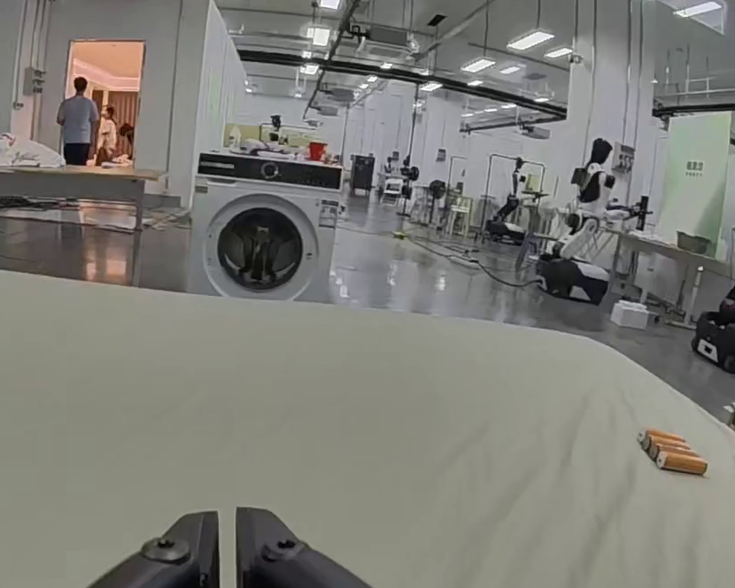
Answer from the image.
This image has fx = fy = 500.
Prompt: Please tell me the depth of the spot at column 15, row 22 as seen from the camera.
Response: 4.74m.

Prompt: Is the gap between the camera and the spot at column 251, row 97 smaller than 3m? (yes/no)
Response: No.

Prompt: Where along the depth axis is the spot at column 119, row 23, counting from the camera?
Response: 5.70m.

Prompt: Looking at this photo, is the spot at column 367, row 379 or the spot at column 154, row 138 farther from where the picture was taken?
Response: The spot at column 154, row 138.

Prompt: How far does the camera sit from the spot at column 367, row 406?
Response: 0.59m.

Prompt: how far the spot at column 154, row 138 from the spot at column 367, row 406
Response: 6.71m.

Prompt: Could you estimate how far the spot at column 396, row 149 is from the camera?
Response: 7.77m.

